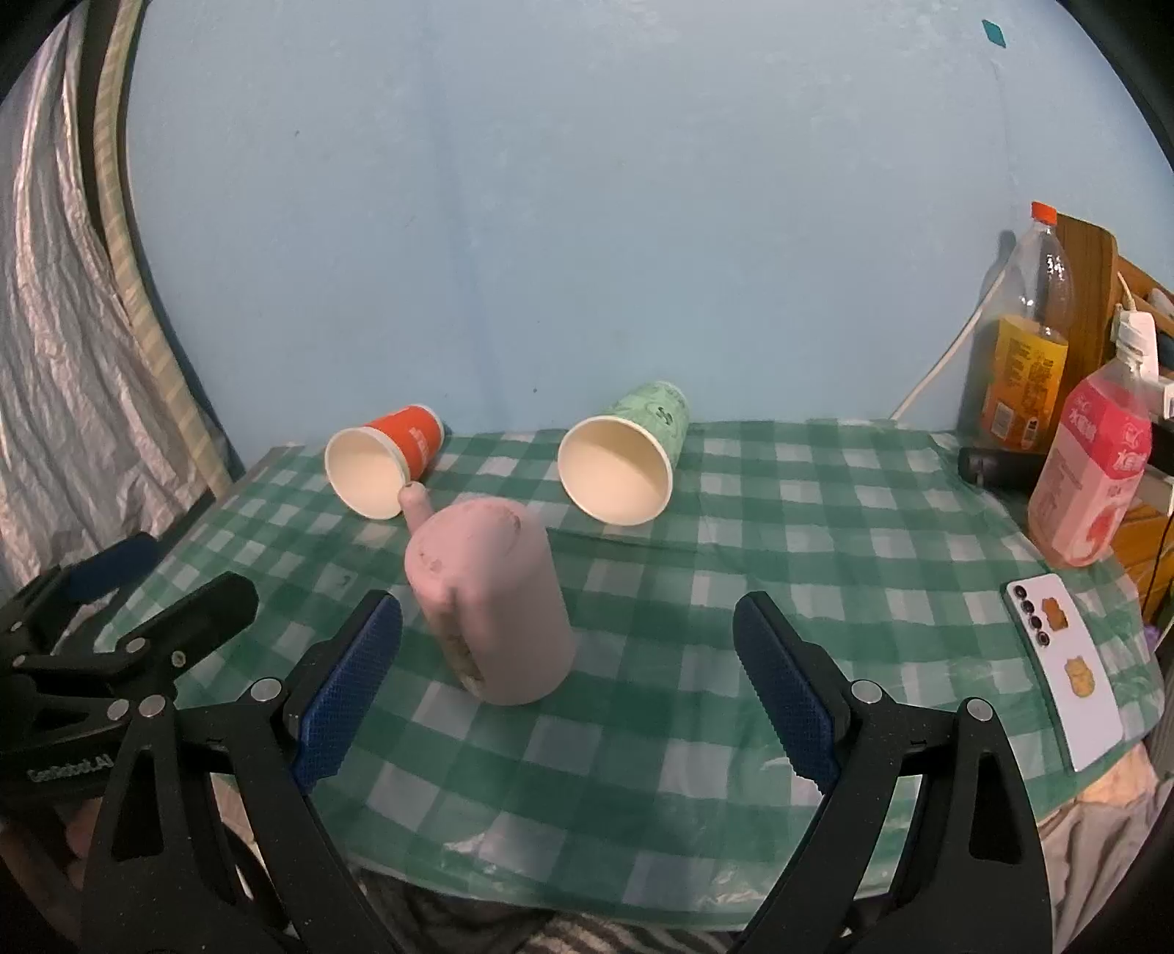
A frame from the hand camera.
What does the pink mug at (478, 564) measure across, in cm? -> About 6.2 centimeters.
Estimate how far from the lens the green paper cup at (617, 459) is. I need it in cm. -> That's 37.2 centimeters.
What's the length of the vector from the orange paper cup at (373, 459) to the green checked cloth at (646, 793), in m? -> About 0.364 meters apart.
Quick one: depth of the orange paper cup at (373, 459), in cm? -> Depth: 40.6 centimeters.
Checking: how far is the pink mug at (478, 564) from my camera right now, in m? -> Roughly 0.185 meters.
